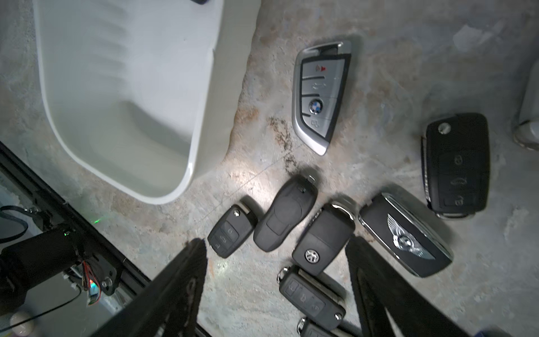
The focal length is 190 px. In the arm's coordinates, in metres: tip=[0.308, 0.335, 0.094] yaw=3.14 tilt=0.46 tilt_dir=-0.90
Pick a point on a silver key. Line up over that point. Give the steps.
Silver key: pixel (320, 96)
Where the gripper would land: (297, 222)
Offset right in the picture ≈ 0.016 m
Offset up in the picture ≈ 0.096 m
Picture right, in the arm's axes = (cos(yaw), sin(yaw)) = (cos(3.14), sin(3.14)) = (-1.000, 0.002)
Picture up, in the arm's axes = (-sin(yaw), cos(yaw)) = (-0.002, -1.000)
Move = offset right × picture right + offset up × picture up = 0.016 × (-1.000, 0.002) + 0.096 × (-0.002, -1.000) = (-0.016, -0.096) m
New position = tip + move = (0.308, 0.335) + (-0.016, -0.096) = (0.292, 0.239) m
Distance to move = √((-0.016)² + (-0.096)²) = 0.097 m
Lined up before the move (within 0.02 m)? 0.097 ≥ 0.02, so no
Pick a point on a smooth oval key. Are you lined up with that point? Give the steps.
Smooth oval key: pixel (284, 217)
Where the gripper would land: (297, 222)
Offset right in the picture ≈ -0.011 m
Offset up in the picture ≈ 0.004 m
Picture right, in the arm's axes = (cos(yaw), sin(yaw)) = (cos(3.14), sin(3.14)) = (-1.000, 0.002)
Picture up, in the arm's axes = (-sin(yaw), cos(yaw)) = (-0.002, -1.000)
Move = offset right × picture right + offset up × picture up = -0.011 × (-1.000, 0.002) + 0.004 × (-0.002, -1.000) = (0.011, -0.004) m
New position = tip + move = (0.308, 0.335) + (0.011, -0.004) = (0.319, 0.331) m
Distance to move = √(0.011² + (-0.004)²) = 0.012 m
Lined up (within 0.02 m)? 0.012 < 0.02, so yes
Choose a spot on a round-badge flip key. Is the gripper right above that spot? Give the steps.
Round-badge flip key: pixel (320, 242)
Where the gripper would land: (297, 222)
Offset right in the picture ≈ 0.019 m
Offset up in the picture ≈ -0.015 m
Picture right, in the arm's axes = (cos(yaw), sin(yaw)) = (cos(3.14), sin(3.14)) = (-1.000, 0.002)
Picture up, in the arm's axes = (-sin(yaw), cos(yaw)) = (-0.002, -1.000)
Move = offset right × picture right + offset up × picture up = 0.019 × (-1.000, 0.002) + (-0.015) × (-0.002, -1.000) = (-0.019, 0.015) m
New position = tip + move = (0.308, 0.335) + (-0.019, 0.015) = (0.289, 0.350) m
Distance to move = √((-0.019)² + 0.015²) = 0.024 m
Lined up (within 0.02 m)? 0.024 ≥ 0.02, so no
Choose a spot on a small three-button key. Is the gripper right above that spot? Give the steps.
Small three-button key: pixel (228, 234)
Where the gripper would land: (297, 222)
Offset right in the picture ≈ -0.069 m
Offset up in the picture ≈ -0.021 m
Picture right, in the arm's axes = (cos(yaw), sin(yaw)) = (cos(3.14), sin(3.14)) = (-1.000, 0.002)
Picture up, in the arm's axes = (-sin(yaw), cos(yaw)) = (-0.002, -1.000)
Move = offset right × picture right + offset up × picture up = -0.069 × (-1.000, 0.002) + (-0.021) × (-0.002, -1.000) = (0.069, 0.021) m
New position = tip + move = (0.308, 0.335) + (0.069, 0.021) = (0.377, 0.356) m
Distance to move = √(0.069² + 0.021²) = 0.072 m
Lined up (within 0.02 m)? 0.072 ≥ 0.02, so no
